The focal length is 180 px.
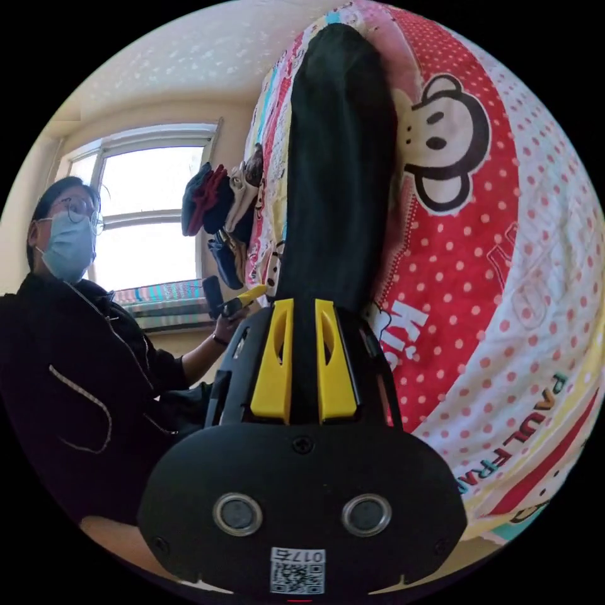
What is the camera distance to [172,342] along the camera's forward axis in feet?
3.778

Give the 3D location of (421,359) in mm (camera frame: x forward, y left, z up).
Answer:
(118, -94, -41)

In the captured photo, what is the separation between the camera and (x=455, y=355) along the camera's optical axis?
94 millimetres

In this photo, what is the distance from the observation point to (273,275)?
15.58 inches

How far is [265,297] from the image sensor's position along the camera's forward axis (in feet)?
1.407

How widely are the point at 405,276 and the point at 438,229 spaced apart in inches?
1.90

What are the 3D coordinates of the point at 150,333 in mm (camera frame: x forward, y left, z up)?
(1083, 1200, -203)

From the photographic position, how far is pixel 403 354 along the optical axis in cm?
13.3

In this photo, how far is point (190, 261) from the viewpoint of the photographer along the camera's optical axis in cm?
132.7

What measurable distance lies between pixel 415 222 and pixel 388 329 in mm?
97

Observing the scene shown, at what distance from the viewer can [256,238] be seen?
56.6 cm

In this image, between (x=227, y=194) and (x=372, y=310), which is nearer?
(x=372, y=310)

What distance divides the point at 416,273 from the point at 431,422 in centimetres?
12.2

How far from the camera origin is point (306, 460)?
0.040m

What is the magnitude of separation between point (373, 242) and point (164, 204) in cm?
173.6

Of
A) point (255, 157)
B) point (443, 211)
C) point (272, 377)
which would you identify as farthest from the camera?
point (255, 157)

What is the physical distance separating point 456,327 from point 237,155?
5.329 feet

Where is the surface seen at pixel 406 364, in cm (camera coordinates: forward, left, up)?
(13.0, -8.7, -4.8)

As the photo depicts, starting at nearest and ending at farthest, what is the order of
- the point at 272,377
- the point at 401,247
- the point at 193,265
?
1. the point at 272,377
2. the point at 401,247
3. the point at 193,265

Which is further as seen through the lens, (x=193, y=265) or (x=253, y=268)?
(x=193, y=265)

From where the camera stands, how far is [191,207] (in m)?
0.492

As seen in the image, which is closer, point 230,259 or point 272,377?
point 272,377
